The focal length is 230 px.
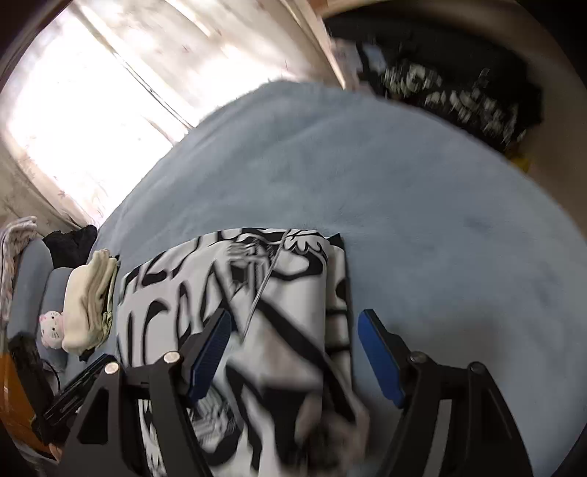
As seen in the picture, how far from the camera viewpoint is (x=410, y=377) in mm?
66

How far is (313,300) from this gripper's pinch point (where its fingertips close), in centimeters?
3.2

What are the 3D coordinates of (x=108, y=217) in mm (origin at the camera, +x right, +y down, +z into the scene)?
(-1199, -223, 1066)

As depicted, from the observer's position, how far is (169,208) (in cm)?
49.7

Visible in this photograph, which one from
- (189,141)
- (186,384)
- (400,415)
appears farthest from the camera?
(189,141)

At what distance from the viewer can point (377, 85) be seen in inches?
24.27

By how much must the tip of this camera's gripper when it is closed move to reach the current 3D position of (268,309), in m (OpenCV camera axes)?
(-0.020, 0.005, 0.029)

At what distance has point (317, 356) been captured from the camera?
0.438 ft

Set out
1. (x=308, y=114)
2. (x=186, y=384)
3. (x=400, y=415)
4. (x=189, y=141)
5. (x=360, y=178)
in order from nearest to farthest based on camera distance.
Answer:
1. (x=186, y=384)
2. (x=400, y=415)
3. (x=360, y=178)
4. (x=308, y=114)
5. (x=189, y=141)

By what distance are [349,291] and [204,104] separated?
46.09 inches

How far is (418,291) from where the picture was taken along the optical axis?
0.16 metres

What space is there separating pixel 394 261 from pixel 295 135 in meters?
0.33

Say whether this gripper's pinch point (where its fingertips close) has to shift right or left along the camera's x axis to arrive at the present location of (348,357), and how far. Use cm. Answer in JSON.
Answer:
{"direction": "right", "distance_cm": 4.2}

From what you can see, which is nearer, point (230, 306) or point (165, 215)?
point (230, 306)

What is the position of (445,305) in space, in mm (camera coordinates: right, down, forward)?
(121, 43, 146)

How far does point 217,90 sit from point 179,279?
1086mm

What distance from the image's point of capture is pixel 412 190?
21.9 centimetres

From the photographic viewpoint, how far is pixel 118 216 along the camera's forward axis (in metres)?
0.85

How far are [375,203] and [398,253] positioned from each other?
7.0 cm

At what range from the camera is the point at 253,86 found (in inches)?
35.02

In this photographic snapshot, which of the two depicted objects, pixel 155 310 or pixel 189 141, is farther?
pixel 189 141

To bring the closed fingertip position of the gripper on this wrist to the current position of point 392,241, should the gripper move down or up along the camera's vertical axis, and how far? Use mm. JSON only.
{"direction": "up", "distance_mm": 46}

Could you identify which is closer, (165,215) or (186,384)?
(186,384)

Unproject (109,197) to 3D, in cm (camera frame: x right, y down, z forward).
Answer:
(-116.4, -34.4, 102.3)

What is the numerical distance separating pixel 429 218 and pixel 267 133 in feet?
1.36

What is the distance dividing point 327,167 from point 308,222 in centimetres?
10.0

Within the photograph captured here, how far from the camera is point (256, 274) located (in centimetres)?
18.4
